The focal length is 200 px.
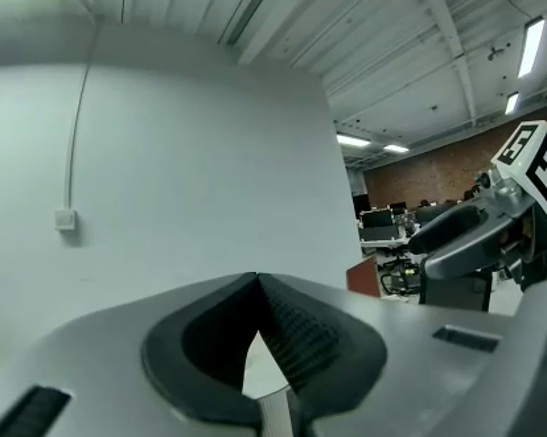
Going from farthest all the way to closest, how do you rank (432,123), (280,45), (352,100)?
1. (432,123)
2. (352,100)
3. (280,45)

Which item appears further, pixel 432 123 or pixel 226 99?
pixel 432 123

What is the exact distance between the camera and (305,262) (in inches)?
54.53

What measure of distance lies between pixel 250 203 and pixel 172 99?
76.0 centimetres

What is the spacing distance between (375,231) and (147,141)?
3.852m

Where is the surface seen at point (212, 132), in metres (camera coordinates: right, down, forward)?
(-0.354, -0.488, 1.039)

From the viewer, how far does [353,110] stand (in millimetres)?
2694

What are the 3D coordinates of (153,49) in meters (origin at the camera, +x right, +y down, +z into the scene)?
(-0.733, -1.008, 0.817)

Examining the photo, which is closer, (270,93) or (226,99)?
(226,99)

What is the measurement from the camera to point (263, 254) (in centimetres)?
119.1

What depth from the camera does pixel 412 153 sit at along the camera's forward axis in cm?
498.3

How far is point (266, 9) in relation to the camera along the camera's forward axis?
880 mm

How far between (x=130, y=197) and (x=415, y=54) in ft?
9.301

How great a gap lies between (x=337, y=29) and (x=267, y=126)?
1.059 metres

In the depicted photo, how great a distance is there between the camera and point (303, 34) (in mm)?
1182

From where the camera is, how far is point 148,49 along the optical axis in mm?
799

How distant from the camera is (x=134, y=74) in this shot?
0.766m

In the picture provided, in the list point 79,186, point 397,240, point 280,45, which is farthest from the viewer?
point 397,240

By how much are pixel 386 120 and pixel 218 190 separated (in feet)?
12.169

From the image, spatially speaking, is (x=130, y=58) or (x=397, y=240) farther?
(x=397, y=240)

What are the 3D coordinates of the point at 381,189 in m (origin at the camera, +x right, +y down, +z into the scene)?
(3.534, -0.847, 6.140)

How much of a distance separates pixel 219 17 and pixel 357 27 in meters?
1.127

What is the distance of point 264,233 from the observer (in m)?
1.208
